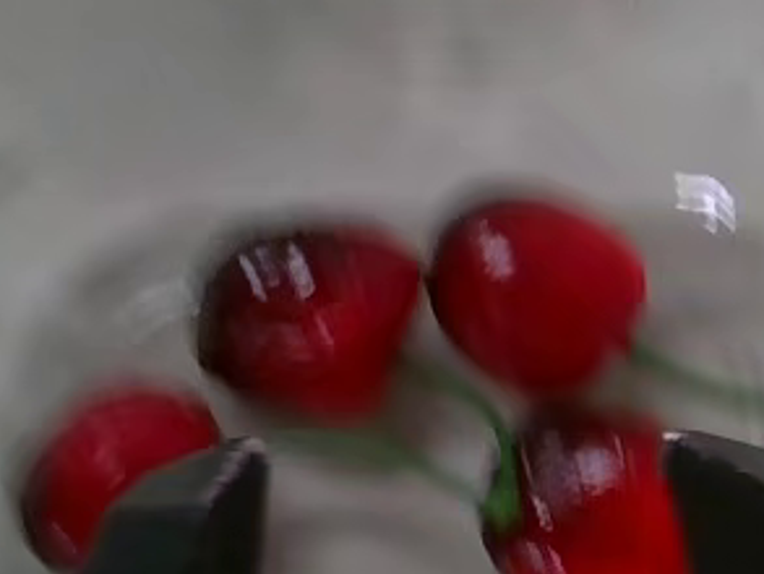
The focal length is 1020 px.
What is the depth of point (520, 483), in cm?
14.3
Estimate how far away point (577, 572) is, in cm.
13.9
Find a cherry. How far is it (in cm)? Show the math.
Position in the image: (535, 288)
Endpoints: (434, 258), (630, 329)
Apparent size = √((630 - 434)² + (329 - 258)²) = 208 px
Physical size ≈ 3.0 cm
Depth = focal length × physical size / apparent size = 1020 × 3.0 / 208 = 14.7 cm
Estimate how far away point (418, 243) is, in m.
0.16
